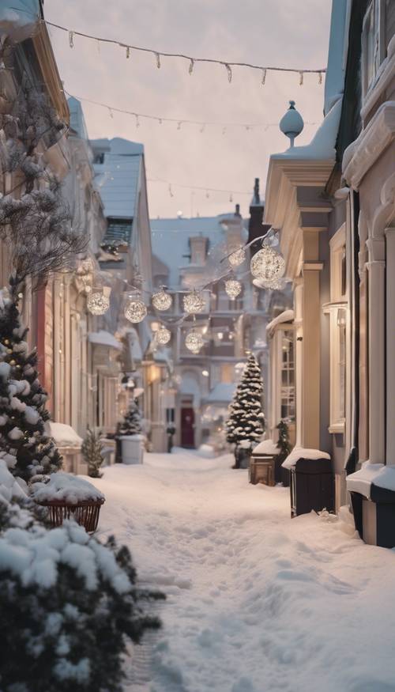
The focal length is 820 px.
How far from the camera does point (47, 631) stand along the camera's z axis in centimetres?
346

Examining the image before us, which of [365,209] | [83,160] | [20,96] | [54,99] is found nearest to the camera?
[365,209]

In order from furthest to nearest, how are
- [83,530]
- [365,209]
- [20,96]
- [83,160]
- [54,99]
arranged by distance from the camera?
[83,160]
[54,99]
[20,96]
[365,209]
[83,530]

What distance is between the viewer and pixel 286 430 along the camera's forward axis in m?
18.1

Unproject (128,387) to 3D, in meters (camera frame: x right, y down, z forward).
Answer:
(-2.82, 1.68, 33.59)

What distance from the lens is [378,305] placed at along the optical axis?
27.7ft

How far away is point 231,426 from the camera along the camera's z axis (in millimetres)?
26125

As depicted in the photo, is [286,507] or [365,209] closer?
[365,209]

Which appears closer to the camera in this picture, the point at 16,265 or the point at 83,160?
the point at 16,265

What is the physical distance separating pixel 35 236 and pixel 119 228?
64.0 feet

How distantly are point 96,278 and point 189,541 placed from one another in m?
10.9

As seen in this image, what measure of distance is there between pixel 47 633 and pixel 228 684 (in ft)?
6.62

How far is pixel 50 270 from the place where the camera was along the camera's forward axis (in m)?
10.4

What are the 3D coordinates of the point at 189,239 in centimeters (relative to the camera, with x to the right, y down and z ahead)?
(-55, -704, 5434)

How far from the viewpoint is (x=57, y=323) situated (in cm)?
1747

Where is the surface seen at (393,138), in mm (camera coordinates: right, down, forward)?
(1827, -1934, 7699)

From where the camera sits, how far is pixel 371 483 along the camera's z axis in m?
7.90

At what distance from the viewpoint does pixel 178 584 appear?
26.0 feet

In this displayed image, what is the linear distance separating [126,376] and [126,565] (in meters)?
30.4

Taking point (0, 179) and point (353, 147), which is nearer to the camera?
point (353, 147)

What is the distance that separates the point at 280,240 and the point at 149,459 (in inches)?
773

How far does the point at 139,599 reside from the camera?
384cm

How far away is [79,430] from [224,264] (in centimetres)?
2061
